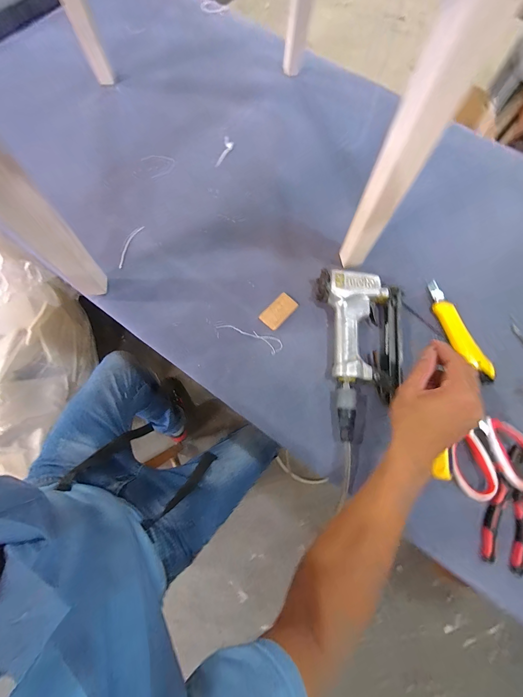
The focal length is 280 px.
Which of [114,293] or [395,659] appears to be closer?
[114,293]

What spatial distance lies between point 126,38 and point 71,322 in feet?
2.582

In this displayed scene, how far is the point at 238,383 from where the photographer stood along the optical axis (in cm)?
43.4

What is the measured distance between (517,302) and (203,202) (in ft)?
1.905

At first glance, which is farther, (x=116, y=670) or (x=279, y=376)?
(x=279, y=376)

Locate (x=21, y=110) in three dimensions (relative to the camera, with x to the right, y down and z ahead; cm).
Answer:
(-47.5, -47.1, 56.3)

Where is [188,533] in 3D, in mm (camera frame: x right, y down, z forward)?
(-140, 357, 547)

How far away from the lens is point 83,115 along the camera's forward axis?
1.930 feet

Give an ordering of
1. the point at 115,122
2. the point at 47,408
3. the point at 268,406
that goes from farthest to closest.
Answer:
the point at 47,408 > the point at 115,122 > the point at 268,406

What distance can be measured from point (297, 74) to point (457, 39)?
22.41 inches

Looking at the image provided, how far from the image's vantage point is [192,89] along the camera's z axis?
0.629 meters

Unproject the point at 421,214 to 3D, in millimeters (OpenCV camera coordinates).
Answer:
(294, -246, 523)

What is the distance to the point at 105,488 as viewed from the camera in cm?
52.9

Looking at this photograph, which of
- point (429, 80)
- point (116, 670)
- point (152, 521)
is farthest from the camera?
point (152, 521)

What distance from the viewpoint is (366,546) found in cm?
30.3

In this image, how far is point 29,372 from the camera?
2.733 feet

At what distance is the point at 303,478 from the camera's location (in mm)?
1103

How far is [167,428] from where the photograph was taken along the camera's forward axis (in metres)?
0.966

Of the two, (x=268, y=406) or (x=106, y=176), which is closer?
(x=268, y=406)

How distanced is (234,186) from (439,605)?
1.576 meters

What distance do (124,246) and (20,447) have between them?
87.2cm

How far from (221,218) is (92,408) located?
49.3 centimetres

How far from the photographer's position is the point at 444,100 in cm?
26.3
